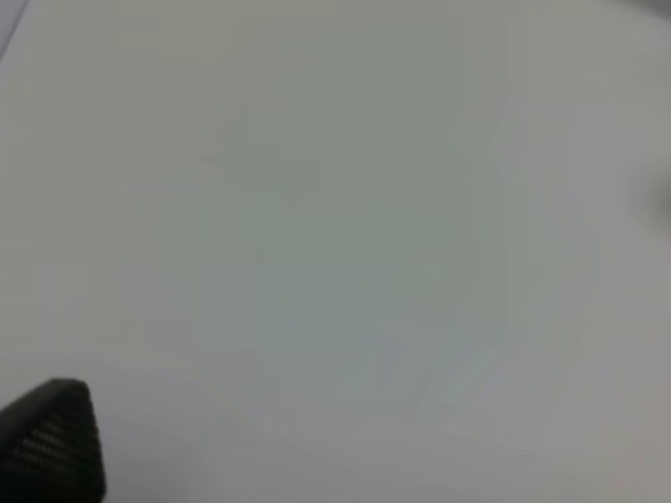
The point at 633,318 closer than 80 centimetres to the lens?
Yes
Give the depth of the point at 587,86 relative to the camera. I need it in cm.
42.8 centimetres
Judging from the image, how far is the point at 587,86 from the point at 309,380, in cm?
23.3 centimetres
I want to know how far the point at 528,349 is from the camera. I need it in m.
0.327 metres
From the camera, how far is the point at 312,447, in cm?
30.3 centimetres
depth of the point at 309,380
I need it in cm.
32.1 centimetres
